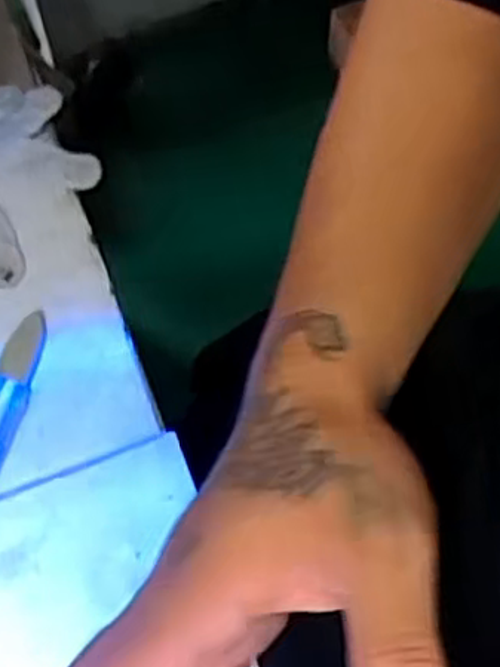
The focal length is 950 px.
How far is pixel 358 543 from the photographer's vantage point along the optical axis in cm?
26.4

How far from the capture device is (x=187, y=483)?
0.46m

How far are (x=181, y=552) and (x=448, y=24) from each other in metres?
0.22

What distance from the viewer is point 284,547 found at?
0.879 ft

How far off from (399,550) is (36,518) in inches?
9.63

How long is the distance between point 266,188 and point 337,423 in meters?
1.16

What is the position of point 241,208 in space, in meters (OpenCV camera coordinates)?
(-0.014, -0.187, 1.427)

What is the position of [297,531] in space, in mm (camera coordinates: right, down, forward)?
(14, 57, 270)

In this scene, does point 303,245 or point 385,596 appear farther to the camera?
point 303,245

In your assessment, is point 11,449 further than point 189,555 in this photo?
Yes

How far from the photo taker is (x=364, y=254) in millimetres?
339

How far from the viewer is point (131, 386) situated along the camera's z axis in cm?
48.5

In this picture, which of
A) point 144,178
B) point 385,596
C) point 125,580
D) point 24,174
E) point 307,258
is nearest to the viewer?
point 385,596

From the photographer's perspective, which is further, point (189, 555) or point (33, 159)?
point (33, 159)

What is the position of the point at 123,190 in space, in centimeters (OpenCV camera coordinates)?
(-18.2, -20.6, 136.7)

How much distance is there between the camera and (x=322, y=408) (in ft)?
0.99

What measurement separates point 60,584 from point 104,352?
122mm

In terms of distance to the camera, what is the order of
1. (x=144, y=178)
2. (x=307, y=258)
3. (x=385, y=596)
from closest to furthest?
(x=385, y=596)
(x=307, y=258)
(x=144, y=178)

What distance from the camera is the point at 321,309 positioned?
32.3cm

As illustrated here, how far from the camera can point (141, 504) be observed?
45.9cm

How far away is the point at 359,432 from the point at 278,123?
1223 mm

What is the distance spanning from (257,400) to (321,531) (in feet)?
0.20

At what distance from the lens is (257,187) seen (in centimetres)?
143.8
